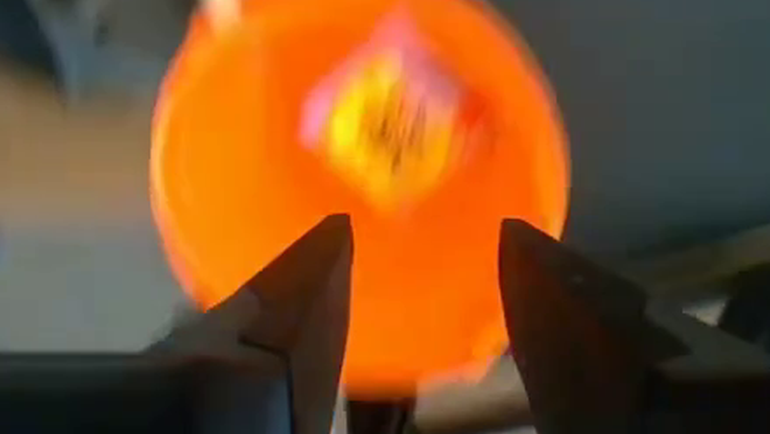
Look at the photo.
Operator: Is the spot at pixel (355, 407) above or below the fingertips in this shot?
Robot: The spot at pixel (355, 407) appears below the fingertips in the shot.
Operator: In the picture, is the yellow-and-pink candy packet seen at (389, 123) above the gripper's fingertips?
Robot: Yes.
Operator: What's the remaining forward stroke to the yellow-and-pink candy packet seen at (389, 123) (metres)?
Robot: Looks like 0.155 m.
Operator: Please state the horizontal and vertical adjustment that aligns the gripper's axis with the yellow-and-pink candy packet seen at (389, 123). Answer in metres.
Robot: Shift 0.007 m left and 0.031 m down.
